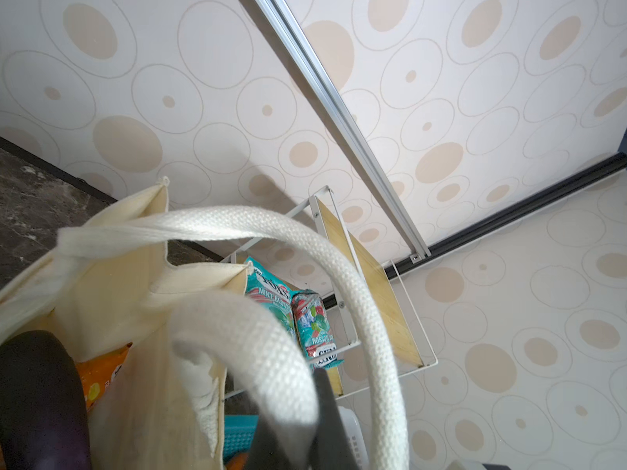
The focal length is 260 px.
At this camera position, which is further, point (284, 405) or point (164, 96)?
point (164, 96)

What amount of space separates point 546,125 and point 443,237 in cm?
35.0

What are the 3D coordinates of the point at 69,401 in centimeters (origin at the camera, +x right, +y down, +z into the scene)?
(-18.3, 11.6, 18.4)

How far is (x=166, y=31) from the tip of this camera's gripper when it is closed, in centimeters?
44.4

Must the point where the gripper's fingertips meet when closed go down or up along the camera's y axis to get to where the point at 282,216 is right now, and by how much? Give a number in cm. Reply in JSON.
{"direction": "up", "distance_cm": 5.7}

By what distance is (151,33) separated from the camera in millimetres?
343

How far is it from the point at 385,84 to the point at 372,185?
215 millimetres

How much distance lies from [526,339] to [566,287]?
14.9 centimetres

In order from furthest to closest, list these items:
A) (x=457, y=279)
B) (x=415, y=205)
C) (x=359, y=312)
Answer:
(x=457, y=279) > (x=415, y=205) > (x=359, y=312)

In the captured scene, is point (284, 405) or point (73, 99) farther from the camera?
point (73, 99)

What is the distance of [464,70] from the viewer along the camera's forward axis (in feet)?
1.538

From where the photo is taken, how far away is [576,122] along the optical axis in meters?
0.607

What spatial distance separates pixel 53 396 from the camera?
0.176 m

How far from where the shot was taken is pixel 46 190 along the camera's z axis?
381mm

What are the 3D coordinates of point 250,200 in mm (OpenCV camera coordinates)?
(-143, -73, 591)

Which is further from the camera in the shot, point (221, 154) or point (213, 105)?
point (221, 154)

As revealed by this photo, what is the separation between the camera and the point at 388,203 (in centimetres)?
63.5

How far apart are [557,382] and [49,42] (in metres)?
1.070

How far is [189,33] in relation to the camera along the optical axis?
13.85 inches

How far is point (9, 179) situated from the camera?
346mm

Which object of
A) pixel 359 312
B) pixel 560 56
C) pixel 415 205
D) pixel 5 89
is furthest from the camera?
pixel 415 205

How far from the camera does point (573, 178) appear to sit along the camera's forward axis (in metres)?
0.735

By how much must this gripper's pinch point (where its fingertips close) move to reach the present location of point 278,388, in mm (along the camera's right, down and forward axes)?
(-2, -14, -26)

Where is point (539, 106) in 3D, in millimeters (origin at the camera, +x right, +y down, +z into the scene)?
(446, -239, 554)

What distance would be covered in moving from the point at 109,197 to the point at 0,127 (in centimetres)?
16.3

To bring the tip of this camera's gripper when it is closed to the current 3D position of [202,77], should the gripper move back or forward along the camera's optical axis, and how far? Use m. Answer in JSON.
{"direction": "forward", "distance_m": 0.300}

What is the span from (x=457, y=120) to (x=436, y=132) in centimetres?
4.1
